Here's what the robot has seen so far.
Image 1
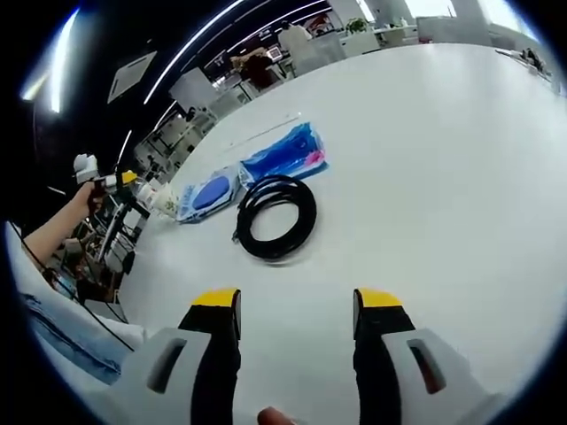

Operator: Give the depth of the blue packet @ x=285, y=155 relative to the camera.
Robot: around 27.4 centimeters
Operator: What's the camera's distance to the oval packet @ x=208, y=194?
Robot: around 35.6 centimeters
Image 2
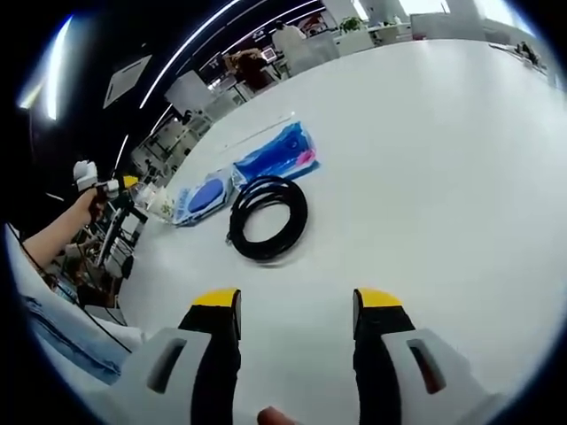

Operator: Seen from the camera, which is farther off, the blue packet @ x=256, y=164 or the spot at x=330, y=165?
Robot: the blue packet @ x=256, y=164
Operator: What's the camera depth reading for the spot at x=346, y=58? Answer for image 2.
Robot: around 59.8 centimeters
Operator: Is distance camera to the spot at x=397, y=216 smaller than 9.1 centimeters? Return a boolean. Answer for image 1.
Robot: false
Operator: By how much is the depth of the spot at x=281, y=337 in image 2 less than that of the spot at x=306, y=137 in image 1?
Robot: 12.6 centimeters
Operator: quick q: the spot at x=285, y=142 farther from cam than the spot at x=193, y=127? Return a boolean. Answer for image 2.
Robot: false
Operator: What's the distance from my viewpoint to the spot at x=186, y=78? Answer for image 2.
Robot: around 378.2 centimeters
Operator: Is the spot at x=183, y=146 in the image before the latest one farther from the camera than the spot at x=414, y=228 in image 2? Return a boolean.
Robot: true
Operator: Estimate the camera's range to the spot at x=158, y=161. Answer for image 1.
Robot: around 409.7 centimeters
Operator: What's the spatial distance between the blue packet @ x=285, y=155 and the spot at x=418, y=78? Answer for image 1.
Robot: around 35.6 centimeters
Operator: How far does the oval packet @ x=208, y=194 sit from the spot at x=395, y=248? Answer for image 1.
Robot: around 34.4 centimeters
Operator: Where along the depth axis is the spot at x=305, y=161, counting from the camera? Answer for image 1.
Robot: around 26.2 centimeters
